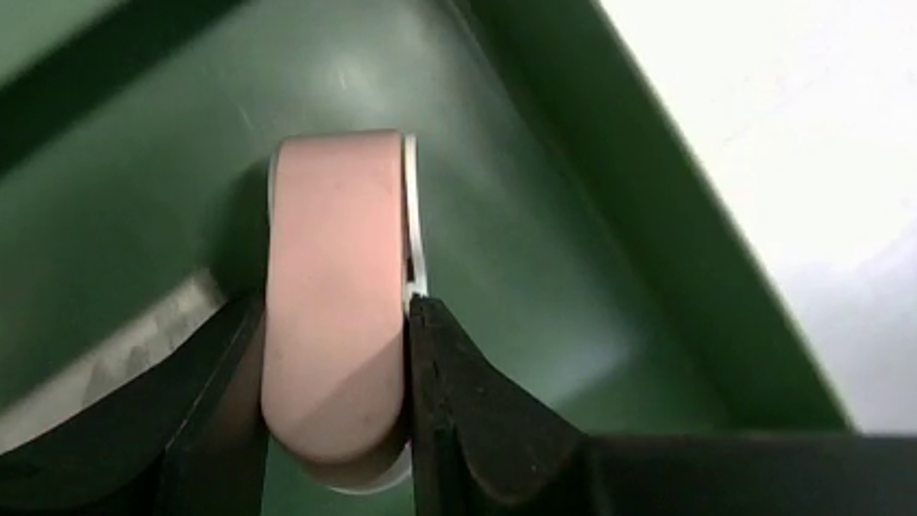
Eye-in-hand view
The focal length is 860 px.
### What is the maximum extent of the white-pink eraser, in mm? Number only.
59

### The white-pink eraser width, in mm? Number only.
22

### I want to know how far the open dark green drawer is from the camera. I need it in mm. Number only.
199

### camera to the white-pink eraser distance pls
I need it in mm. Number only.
133

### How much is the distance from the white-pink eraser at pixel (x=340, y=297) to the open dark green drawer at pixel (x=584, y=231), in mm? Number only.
85

